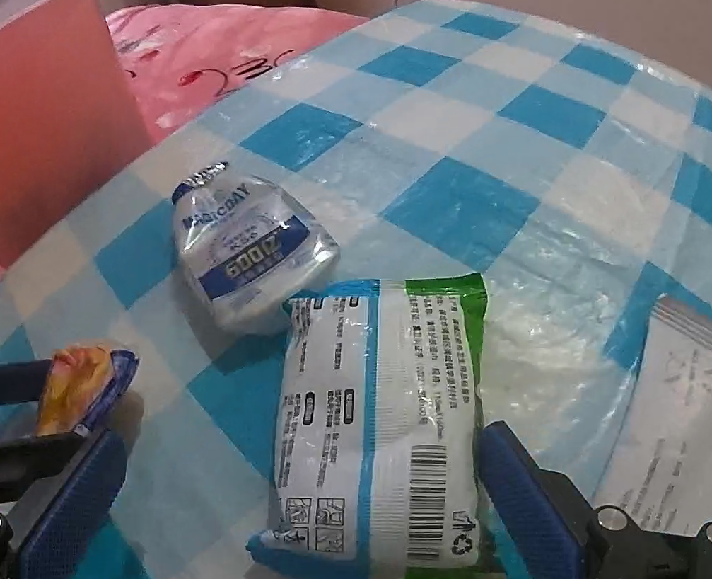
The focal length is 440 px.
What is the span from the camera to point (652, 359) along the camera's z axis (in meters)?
0.128

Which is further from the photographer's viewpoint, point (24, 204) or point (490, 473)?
point (24, 204)

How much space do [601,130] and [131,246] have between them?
0.281 meters

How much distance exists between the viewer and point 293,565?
101 mm

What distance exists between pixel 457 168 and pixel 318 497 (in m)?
0.170

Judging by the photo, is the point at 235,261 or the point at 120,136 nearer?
the point at 235,261

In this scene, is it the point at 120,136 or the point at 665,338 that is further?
the point at 120,136

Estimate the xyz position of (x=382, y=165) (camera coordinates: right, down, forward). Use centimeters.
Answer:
(1.5, -6.4, 22.1)

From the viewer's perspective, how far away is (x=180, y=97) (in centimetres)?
56.3

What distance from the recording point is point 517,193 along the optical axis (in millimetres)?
197

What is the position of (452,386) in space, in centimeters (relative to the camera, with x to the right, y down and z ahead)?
(2.8, 2.7, 12.0)

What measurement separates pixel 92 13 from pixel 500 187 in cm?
29.0

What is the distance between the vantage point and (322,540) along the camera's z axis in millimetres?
98

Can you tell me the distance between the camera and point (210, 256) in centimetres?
16.9

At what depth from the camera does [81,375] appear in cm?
13.3

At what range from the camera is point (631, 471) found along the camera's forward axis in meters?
0.104

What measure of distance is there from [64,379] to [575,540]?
171mm
